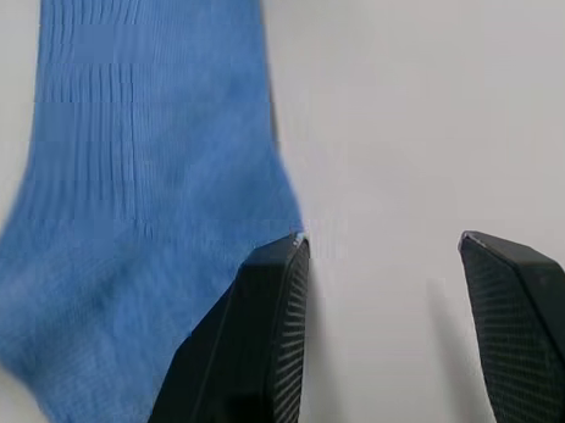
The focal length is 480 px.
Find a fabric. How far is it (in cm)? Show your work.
Location: (154, 187)
Opposite edges: (28, 162), (300, 225)
Size in pixels = √((300 − 28)² + (225 − 162)²) = 279 px
Actual size ≈ 7.8 cm
Distance = focal length × actual size / size in pixels = 480 × 7.8 / 279 = 13.4 cm
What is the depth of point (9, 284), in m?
0.112
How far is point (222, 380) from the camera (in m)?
0.061
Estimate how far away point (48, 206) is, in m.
0.125
